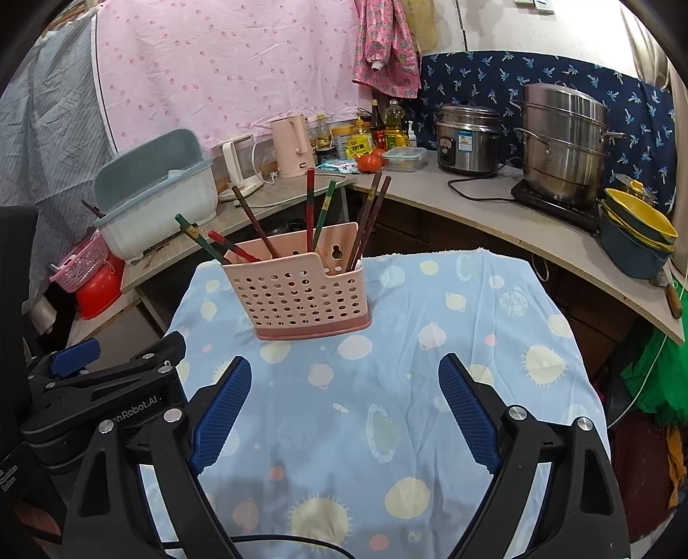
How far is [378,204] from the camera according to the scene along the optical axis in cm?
32.7

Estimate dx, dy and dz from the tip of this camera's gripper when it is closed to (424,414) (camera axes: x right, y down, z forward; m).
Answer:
(0.089, 0.108, 0.146)

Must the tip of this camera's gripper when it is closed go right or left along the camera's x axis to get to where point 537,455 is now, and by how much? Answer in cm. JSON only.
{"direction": "right", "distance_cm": 5.1}

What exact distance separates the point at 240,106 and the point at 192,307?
80.4 centimetres

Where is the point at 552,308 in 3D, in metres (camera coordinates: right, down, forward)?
(0.332, 0.030, 0.334)

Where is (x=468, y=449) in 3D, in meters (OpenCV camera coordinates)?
(0.132, 0.174, 0.229)

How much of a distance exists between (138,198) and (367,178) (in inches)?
29.52

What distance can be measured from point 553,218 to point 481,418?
740 millimetres

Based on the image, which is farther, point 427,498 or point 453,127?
point 453,127

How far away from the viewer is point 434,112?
40.59 inches

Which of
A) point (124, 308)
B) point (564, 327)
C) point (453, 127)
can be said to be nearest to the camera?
point (564, 327)

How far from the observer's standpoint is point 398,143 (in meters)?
1.038

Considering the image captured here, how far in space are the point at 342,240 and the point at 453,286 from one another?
203 millimetres

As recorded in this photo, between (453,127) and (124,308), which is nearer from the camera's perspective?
(124,308)

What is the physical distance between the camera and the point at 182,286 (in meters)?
0.696

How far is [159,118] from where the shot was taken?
61.9cm

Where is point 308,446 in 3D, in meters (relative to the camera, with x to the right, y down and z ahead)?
(-0.043, 0.180, 0.267)

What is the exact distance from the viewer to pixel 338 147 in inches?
40.84

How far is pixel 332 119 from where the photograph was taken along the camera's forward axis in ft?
3.554

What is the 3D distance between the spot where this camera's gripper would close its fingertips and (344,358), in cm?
23.7

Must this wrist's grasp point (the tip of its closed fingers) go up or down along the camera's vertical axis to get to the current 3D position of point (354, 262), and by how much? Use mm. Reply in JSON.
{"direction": "up", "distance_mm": 72}

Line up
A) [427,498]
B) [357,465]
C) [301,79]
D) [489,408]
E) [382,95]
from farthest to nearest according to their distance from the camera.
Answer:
[382,95] > [301,79] > [357,465] > [427,498] > [489,408]

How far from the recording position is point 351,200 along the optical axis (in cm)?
97.3

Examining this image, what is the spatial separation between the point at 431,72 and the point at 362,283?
117.8 cm

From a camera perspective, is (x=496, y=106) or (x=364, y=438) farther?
(x=496, y=106)

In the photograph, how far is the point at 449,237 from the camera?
29.69 inches

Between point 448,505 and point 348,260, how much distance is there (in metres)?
0.323
